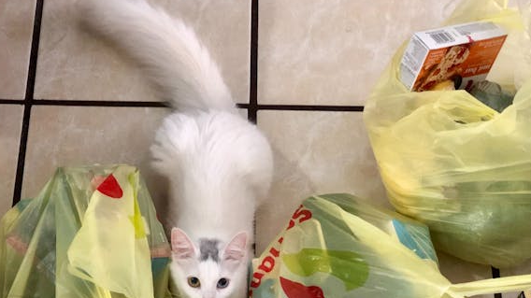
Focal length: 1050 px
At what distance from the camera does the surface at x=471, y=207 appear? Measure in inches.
49.6 inches

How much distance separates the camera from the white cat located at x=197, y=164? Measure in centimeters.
130.2 centimeters

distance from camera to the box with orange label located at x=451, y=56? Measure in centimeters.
125.8 centimeters

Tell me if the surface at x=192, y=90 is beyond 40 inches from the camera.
yes

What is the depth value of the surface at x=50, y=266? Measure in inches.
47.1 inches

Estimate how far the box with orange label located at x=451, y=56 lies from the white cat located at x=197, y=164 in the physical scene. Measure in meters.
0.333 meters

